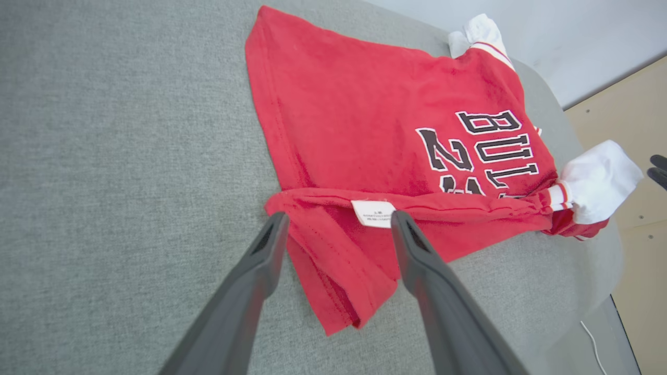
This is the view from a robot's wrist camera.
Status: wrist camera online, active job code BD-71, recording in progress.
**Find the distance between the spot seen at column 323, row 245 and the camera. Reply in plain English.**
In camera coordinates, the spot seen at column 323, row 245 has a depth of 14.5 cm.

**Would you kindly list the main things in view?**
A red jersey, a grey surface and grey gripper fingers

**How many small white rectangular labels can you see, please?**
There is one small white label.

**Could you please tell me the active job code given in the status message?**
BD-71

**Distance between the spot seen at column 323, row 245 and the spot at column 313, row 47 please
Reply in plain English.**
The actual distance between the spot seen at column 323, row 245 and the spot at column 313, row 47 is close to 15.6 cm.

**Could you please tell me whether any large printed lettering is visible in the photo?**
Yes, there is.

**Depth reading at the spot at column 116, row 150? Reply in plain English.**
Seen from the camera, the spot at column 116, row 150 lies at a depth of 13.2 cm.

